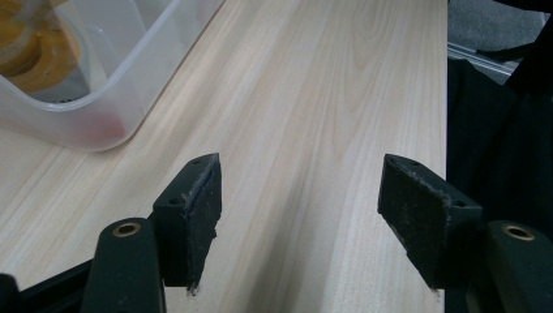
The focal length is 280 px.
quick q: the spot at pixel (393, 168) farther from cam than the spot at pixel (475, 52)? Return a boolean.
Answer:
False
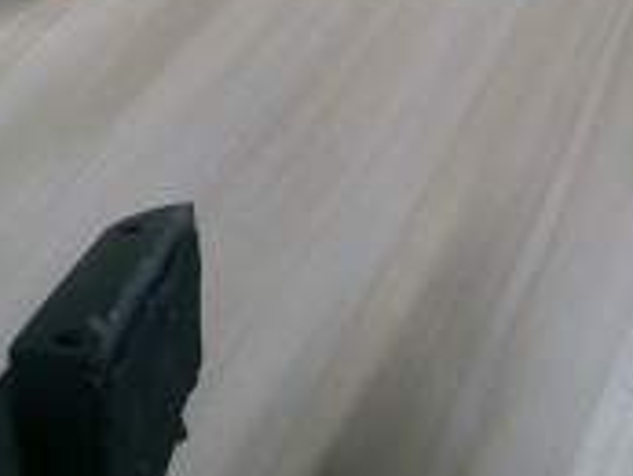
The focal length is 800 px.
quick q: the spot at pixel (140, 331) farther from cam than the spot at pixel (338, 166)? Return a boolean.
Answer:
False
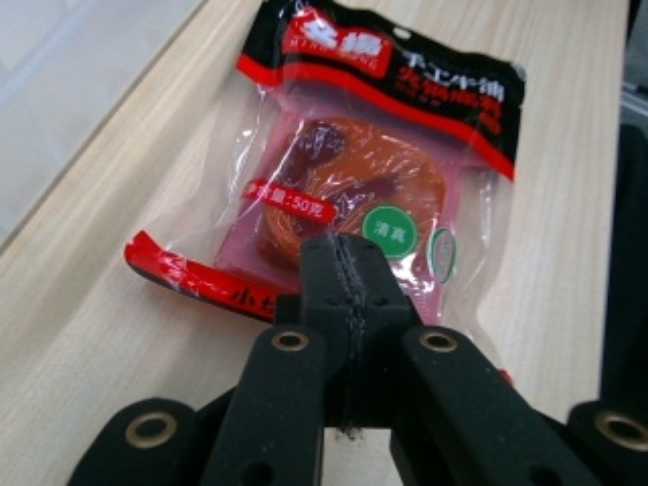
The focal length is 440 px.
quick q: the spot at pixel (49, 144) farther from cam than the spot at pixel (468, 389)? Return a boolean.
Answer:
True
